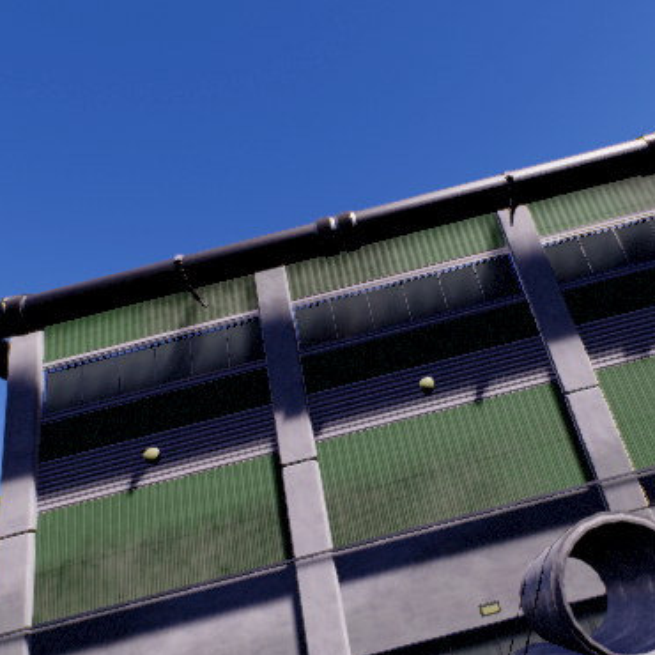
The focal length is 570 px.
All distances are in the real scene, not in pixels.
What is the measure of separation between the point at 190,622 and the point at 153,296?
30.1ft

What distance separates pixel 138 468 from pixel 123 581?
3.01 meters

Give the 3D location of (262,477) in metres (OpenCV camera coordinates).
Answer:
(-1.69, 4.17, 15.77)

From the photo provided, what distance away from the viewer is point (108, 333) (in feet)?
63.0

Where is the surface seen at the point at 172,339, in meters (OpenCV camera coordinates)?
(-4.68, 0.44, 18.60)

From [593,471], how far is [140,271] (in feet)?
45.8

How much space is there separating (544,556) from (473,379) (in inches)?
276

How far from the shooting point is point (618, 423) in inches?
554

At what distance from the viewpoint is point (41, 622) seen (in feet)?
50.4

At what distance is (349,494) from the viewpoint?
15.0 m

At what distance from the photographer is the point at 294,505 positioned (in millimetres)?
14975

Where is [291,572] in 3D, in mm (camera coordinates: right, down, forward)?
(-870, 6319, 14398)

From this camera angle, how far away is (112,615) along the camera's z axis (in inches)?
591

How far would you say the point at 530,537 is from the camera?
1334 centimetres

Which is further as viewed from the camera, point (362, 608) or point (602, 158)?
point (602, 158)

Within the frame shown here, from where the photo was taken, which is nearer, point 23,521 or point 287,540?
point 287,540

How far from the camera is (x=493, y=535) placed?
535 inches

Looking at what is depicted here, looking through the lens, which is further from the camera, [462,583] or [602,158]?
[602,158]

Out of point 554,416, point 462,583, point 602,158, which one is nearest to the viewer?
point 462,583

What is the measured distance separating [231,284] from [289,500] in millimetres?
7440

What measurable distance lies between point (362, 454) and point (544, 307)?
22.2ft

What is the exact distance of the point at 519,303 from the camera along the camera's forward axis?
1638 cm

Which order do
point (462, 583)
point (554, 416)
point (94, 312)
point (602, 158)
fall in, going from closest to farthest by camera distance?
point (462, 583)
point (554, 416)
point (602, 158)
point (94, 312)
